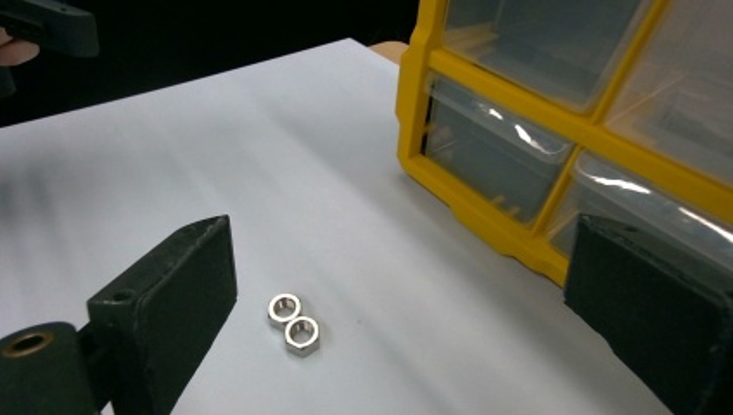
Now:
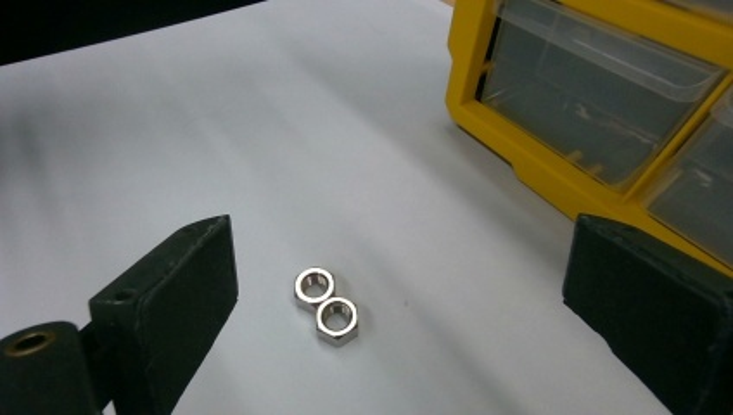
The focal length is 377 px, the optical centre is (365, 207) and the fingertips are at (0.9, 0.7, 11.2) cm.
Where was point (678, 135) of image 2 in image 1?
[555, 188]
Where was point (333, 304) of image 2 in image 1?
[299, 322]
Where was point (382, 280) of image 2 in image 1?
[341, 303]
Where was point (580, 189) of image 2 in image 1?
[499, 227]
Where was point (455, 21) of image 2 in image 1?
[399, 96]
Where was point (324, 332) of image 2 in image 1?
[291, 345]
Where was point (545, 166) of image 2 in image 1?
[474, 209]
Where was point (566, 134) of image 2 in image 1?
[489, 182]
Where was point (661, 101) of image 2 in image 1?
[543, 161]
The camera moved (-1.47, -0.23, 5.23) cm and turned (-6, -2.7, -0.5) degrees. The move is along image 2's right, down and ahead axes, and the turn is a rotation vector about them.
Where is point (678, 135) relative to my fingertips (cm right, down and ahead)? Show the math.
Same point in image 1: (555, 188)
Lens distortion: small
With the camera's turn undone = (555, 188) rotated by (6, 2.7, 0.5) degrees = (580, 149)
Shift in x = 580 - 678 = -98 px
Pixels from centre = 580 - 365 = 215 px
Depth = (focal length * move right - pixels from centre * move ahead) / shift = (377 * (-1.47) - 215 * 5.23) / (-98) = (-554.19 - 1124.45) / (-98) = -1678.64 / (-98) = 17.1 cm
Right of the camera: about 14.4 cm
Down from the camera: about -3.3 cm
Offset = (right, down, depth) - fingertips = (14.4, -3.3, 17.1) - (0.9, 0.7, 11.2) = (13.5, -4.0, 5.9) cm
Between the fingers? no
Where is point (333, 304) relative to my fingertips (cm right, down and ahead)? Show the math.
Same point in image 1: (299, 322)
Lens distortion: small
With the camera's turn undone = (299, 322) rotated by (6, 2.7, 0.5) degrees = (318, 279)
Shift in y = 279 - 304 = -25 px
Pixels from centre = 279 - 207 = 72 px
Depth = (focal length * move down - pixels from centre * move ahead) / shift = (377 * (-0.23) - 72 * 5.23) / (-25) = (-86.71 - 376.56) / (-25) = -463.27 / (-25) = 18.5 cm
Right of the camera = (x - centre x) * depth / focal length = (333 - 365) * 18.5 / 377 = -1.6 cm
Down from the camera = (y - centre y) * depth / focal length = (304 - 207) * 18.5 / 377 = 4.8 cm
Offset = (right, down, depth) - fingertips = (-1.6, 4.8, 18.5) - (0.9, 0.7, 11.2) = (-2.5, 4.1, 7.3) cm
Between the fingers? no
